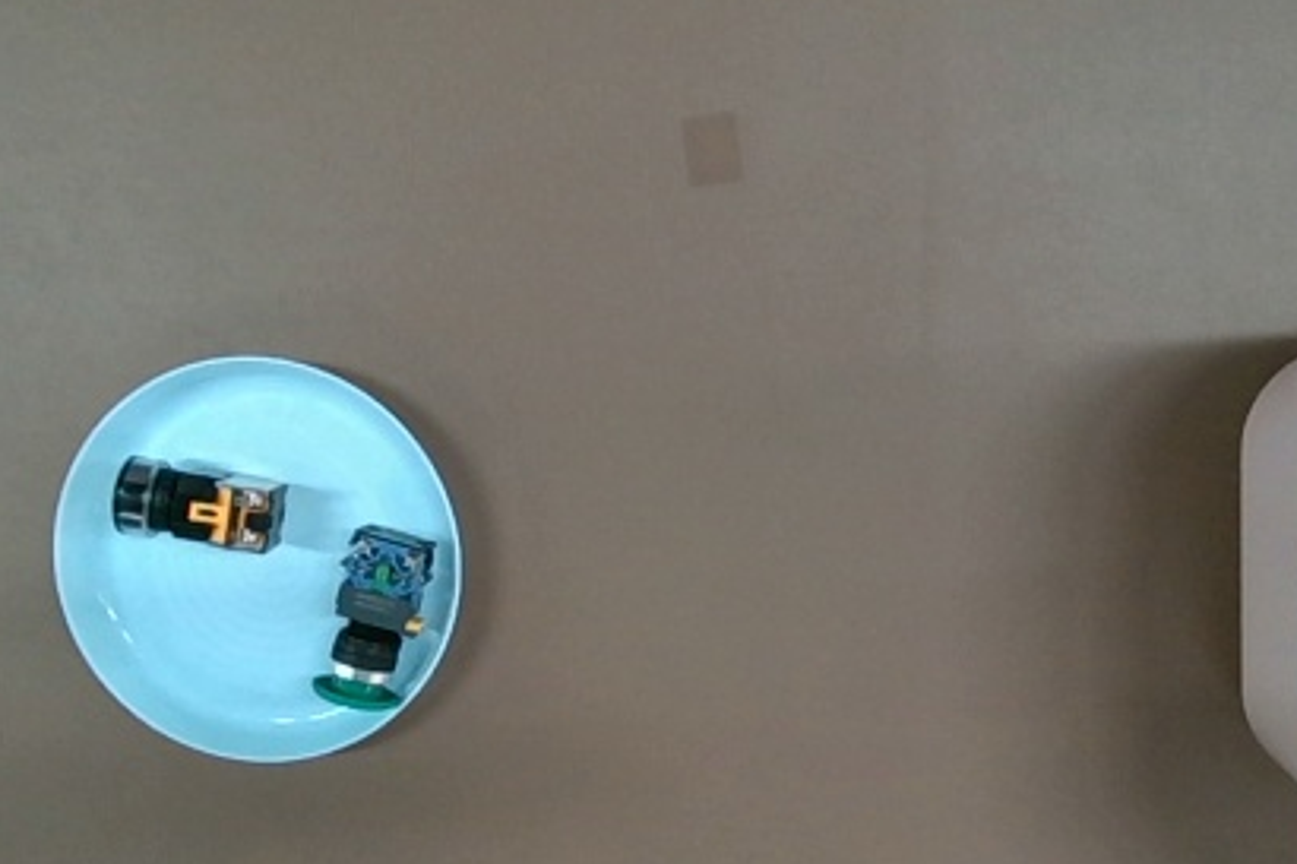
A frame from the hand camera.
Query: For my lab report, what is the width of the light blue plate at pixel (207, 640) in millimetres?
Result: I'd estimate 185mm.
